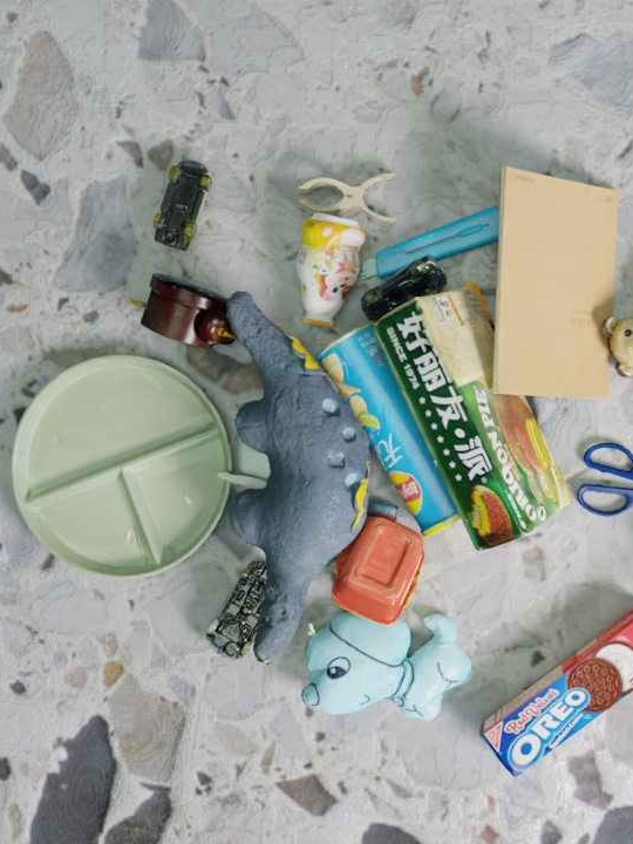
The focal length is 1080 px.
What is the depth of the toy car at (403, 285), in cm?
107.5
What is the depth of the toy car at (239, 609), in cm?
109.5
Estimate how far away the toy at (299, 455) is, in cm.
102.9
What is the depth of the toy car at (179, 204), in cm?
109.1
